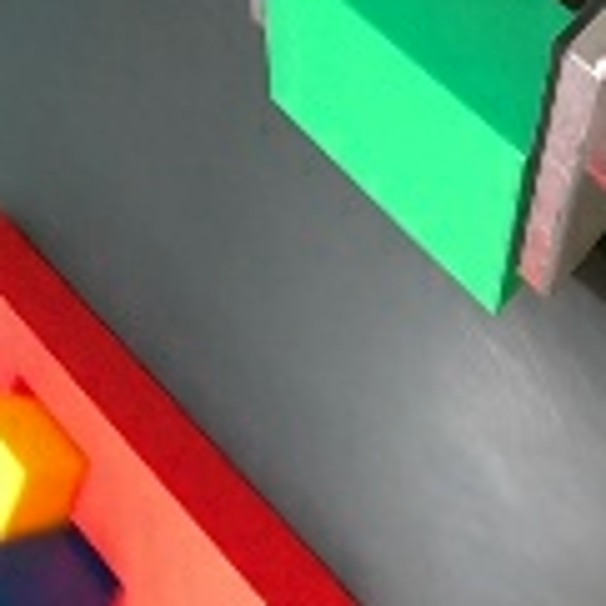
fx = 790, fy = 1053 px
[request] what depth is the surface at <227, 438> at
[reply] 32.8 centimetres.
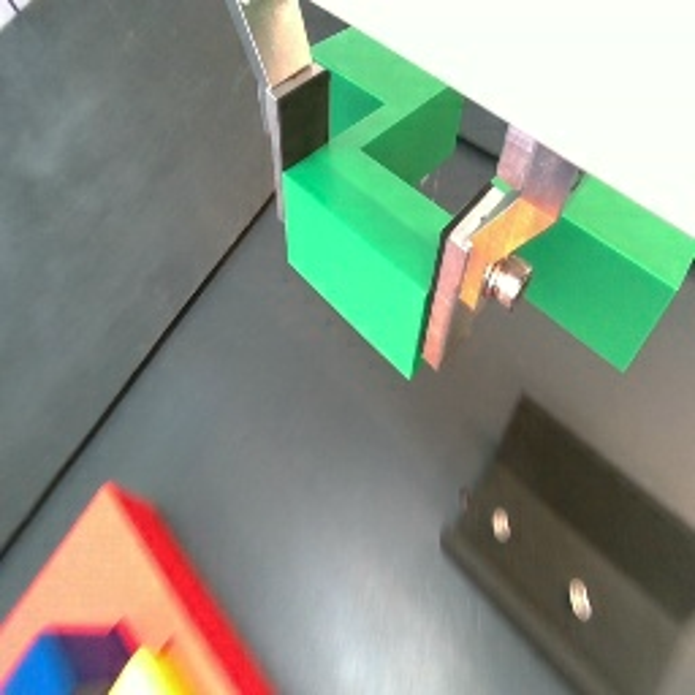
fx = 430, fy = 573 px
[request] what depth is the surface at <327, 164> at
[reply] 15.7 centimetres.
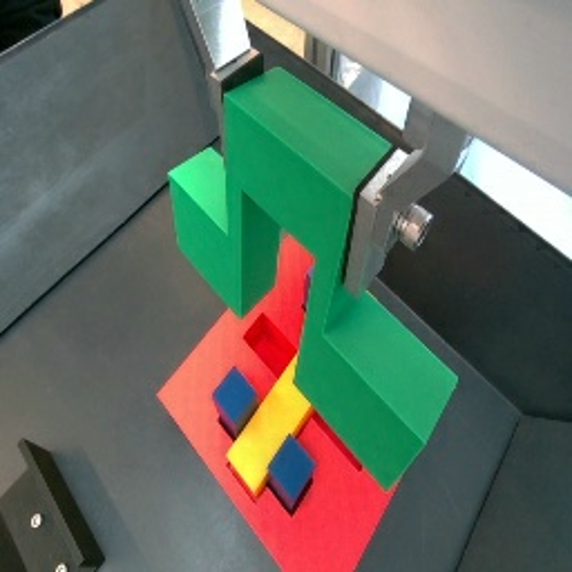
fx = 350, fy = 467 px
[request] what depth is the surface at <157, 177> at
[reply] 54.6 centimetres.
